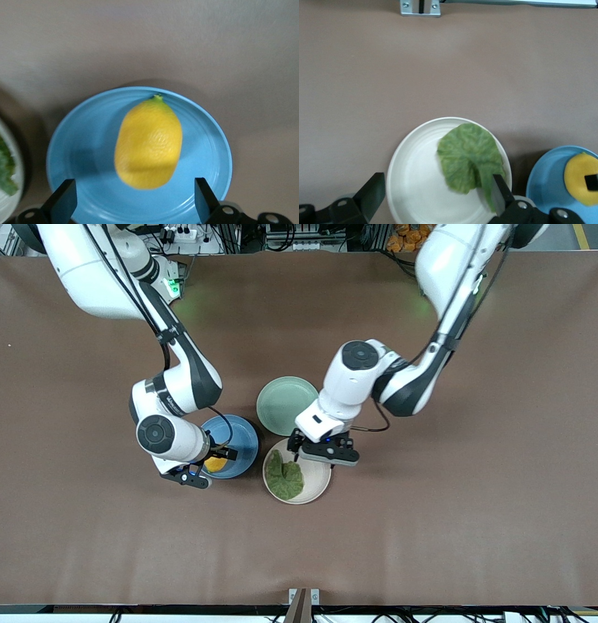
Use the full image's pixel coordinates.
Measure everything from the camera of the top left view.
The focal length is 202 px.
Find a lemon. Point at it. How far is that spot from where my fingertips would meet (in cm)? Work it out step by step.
Where the fingertips would meet: pixel (135, 181), depth ~ 16.4 cm
Lemon: pixel (148, 142), depth ~ 16.5 cm
Ahead = object depth - fingertip depth = 16.5 - 16.4 = 0.1 cm
Right of the fingertips ~ 1.0 cm
Down from the fingertips ~ -3.2 cm
Straight-line distance = sqrt(ahead**2 + right**2 + down**2) = sqrt(0.1**2 + 1.0**2 + (-3.2)**2) = 3.4 cm
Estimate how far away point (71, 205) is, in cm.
14.0
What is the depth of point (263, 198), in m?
0.250
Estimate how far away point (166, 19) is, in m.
0.190
